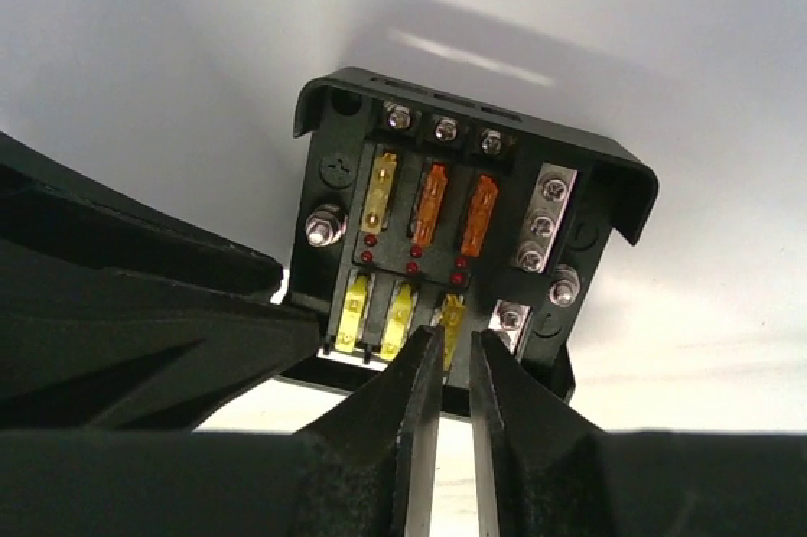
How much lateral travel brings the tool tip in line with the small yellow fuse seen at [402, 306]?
Approximately 0.4 inches left.
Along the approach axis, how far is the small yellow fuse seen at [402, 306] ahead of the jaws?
0.3 inches from the fingertips.
